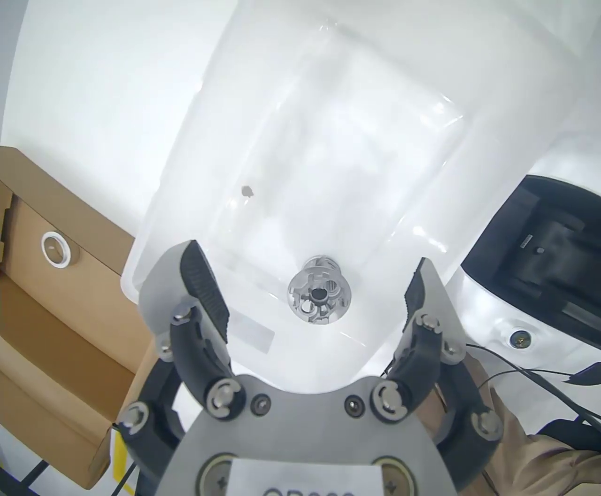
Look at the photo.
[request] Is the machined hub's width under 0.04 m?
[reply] No
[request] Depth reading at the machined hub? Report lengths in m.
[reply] 0.185 m.
